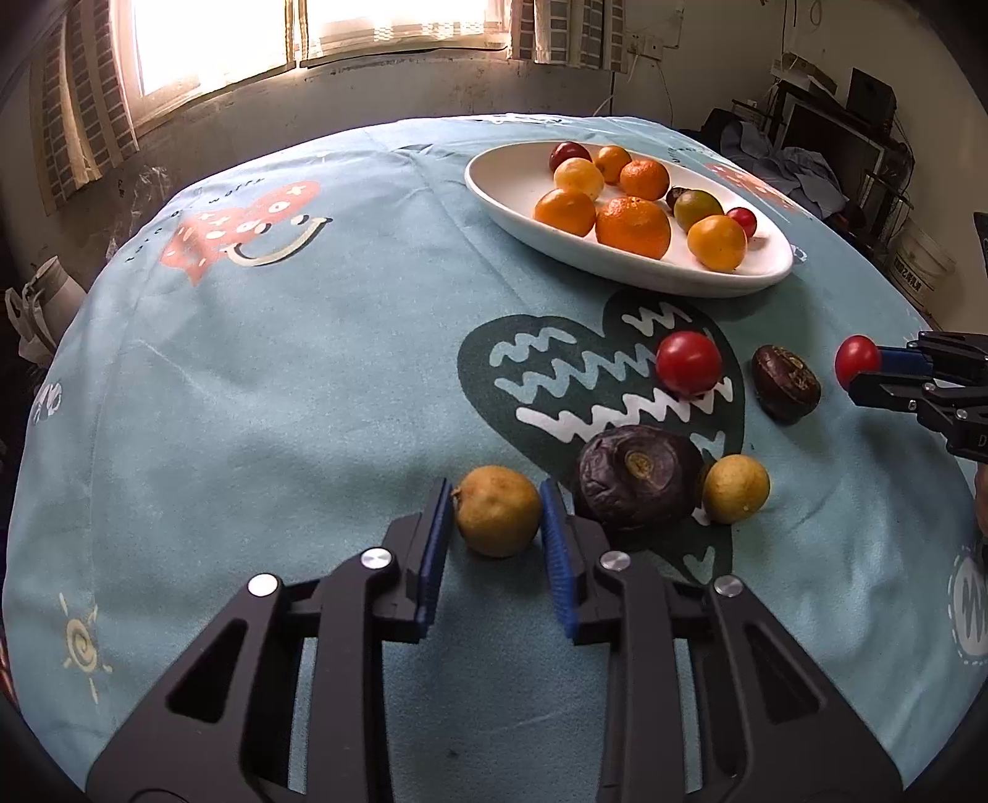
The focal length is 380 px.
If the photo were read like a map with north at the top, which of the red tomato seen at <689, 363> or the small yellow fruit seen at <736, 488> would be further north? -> the red tomato
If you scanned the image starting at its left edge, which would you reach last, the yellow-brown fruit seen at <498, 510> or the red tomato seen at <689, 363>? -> the red tomato
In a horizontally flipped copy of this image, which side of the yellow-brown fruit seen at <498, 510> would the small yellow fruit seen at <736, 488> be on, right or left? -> left
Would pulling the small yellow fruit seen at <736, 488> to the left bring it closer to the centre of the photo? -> yes
